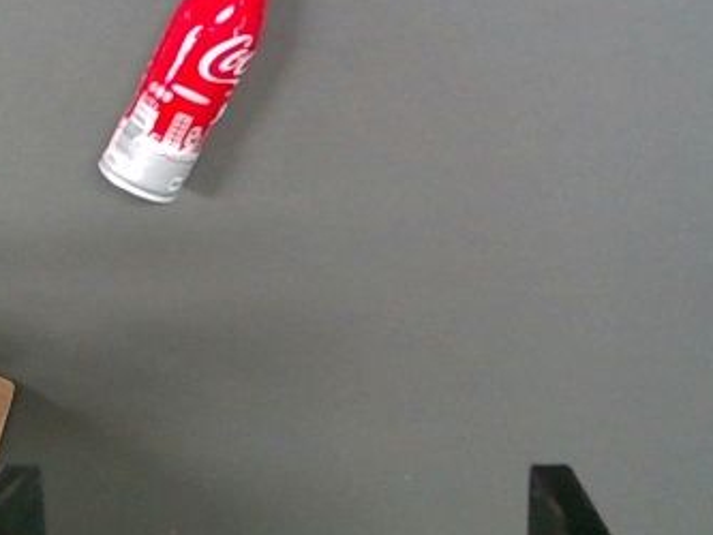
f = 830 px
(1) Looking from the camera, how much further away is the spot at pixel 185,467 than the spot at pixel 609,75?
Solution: 9.0 centimeters.
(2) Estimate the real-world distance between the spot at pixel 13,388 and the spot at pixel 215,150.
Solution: 22.8 centimeters.
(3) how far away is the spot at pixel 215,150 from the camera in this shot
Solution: 53.3 centimeters.
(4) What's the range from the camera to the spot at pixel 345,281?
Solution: 55.8 centimeters.
